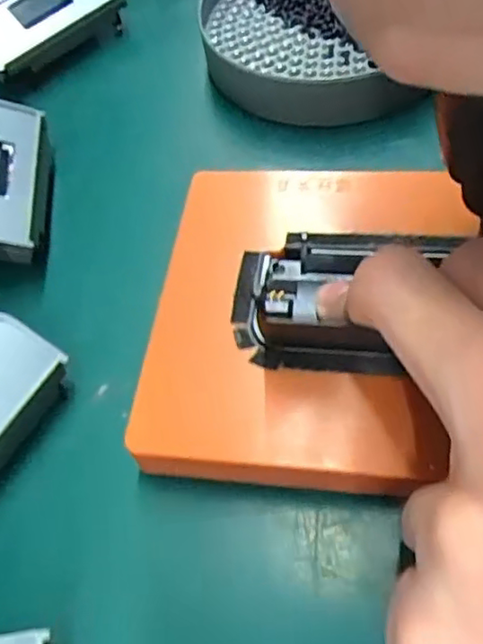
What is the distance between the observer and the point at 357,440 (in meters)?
0.162

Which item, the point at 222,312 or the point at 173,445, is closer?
the point at 173,445

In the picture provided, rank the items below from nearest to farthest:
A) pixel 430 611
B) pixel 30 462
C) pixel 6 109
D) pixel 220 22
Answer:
pixel 430 611
pixel 30 462
pixel 6 109
pixel 220 22

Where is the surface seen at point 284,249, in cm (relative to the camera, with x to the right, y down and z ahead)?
(1.4, -2.3, 20.4)

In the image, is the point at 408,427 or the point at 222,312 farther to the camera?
the point at 222,312

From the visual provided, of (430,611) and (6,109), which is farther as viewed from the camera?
(6,109)

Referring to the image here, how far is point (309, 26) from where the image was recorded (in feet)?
0.921

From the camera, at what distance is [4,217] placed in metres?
0.223

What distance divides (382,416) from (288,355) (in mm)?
32

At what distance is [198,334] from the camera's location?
0.622ft

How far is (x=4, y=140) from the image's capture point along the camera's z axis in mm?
247

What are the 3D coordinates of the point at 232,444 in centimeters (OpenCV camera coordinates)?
(-0.3, 3.4, 16.8)

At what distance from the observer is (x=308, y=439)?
0.164 meters

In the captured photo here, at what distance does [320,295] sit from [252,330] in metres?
0.023

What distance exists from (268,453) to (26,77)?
0.739 ft

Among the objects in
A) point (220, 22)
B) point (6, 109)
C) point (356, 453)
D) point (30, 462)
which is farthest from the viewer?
point (220, 22)

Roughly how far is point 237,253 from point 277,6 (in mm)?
149

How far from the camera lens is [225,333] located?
188mm

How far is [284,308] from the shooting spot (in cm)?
19.0

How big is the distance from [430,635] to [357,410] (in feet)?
0.240

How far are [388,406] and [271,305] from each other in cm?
4.7

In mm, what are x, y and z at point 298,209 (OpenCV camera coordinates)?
(19, -38, 213)

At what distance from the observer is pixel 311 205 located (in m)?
0.214
